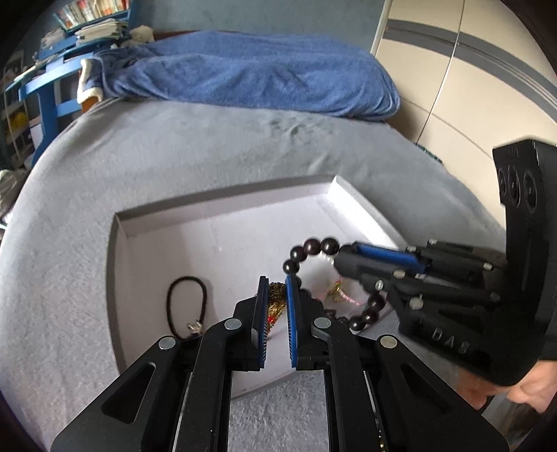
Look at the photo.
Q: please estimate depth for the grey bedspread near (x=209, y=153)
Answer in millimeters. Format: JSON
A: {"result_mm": 350}
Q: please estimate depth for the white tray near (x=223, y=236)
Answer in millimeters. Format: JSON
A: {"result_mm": 226}
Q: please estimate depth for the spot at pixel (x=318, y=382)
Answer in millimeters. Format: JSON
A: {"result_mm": 139}
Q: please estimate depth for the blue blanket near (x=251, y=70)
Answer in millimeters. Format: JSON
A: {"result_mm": 627}
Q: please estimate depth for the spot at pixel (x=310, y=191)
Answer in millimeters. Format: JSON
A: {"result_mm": 295}
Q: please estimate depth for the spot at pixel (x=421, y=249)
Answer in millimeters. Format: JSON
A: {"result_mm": 129}
